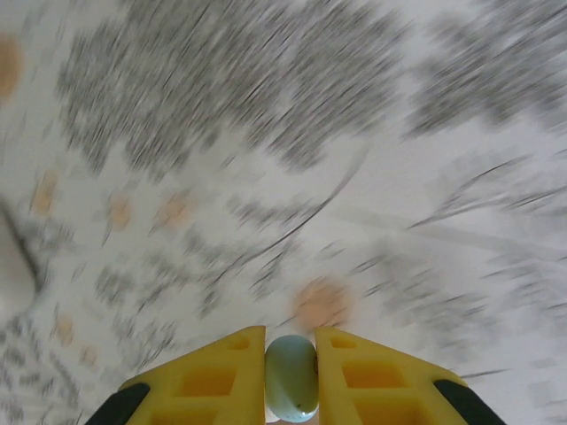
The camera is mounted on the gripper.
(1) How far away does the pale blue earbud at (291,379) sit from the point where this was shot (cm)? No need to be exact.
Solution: 8cm
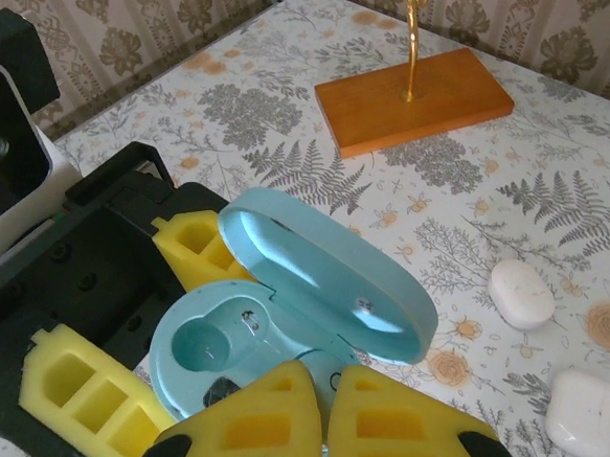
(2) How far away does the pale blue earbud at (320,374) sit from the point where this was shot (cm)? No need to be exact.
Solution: 9cm
